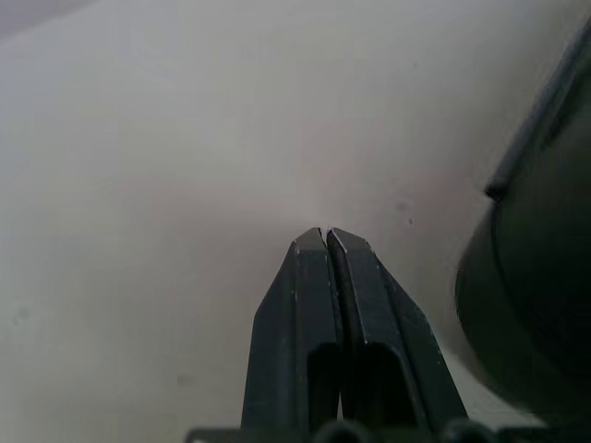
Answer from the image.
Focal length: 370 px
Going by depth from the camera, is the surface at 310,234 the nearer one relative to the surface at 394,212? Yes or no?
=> Yes
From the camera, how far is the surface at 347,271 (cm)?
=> About 7.0 centimeters
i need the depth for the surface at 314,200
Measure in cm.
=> About 11.0 centimeters
